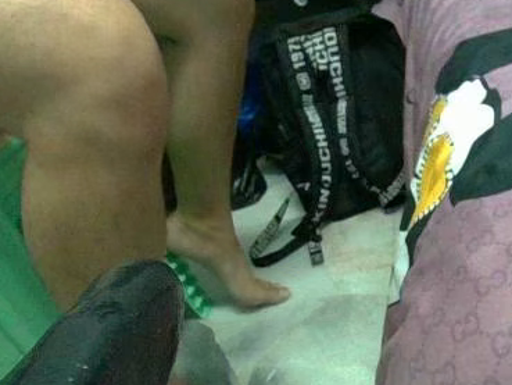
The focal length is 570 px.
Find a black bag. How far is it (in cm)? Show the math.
Position in the image: (332, 70)
Endpoints: (326, 222), (336, 13)
Span in the image = sqrt((336 - 326)^2 + (222 - 13)^2) = 209 px
True span: about 36.8 cm
Depth = focal length * true span / span in the image = 570 * 36.8 / 209 = 100.4 cm
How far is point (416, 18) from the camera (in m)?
0.785
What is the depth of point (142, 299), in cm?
8.2
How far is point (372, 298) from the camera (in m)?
0.896
